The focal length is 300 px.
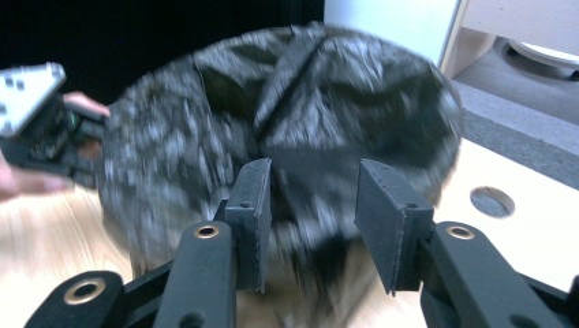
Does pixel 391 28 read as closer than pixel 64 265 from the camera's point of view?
No

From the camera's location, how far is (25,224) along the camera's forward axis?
39.3 centimetres

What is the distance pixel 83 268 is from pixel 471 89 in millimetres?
1733

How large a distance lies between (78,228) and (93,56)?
121.1 centimetres

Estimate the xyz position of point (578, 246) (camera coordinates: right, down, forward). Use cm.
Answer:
(30.9, 8.9, 31.6)

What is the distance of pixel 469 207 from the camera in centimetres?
36.0

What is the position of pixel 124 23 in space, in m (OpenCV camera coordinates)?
(-0.740, -0.632, 1.330)

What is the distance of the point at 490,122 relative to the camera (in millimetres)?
1333

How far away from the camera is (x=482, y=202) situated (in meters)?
0.365

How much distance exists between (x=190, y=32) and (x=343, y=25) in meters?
0.907

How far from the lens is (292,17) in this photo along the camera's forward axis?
5.046 feet

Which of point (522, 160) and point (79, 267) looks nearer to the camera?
point (79, 267)

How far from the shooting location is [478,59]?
5.602 ft

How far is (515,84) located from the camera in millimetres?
1516

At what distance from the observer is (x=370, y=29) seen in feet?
5.515

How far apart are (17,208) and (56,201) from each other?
0.178 ft

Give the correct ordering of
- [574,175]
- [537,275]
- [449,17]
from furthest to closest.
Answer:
[449,17] → [574,175] → [537,275]

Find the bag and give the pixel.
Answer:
(286, 103)
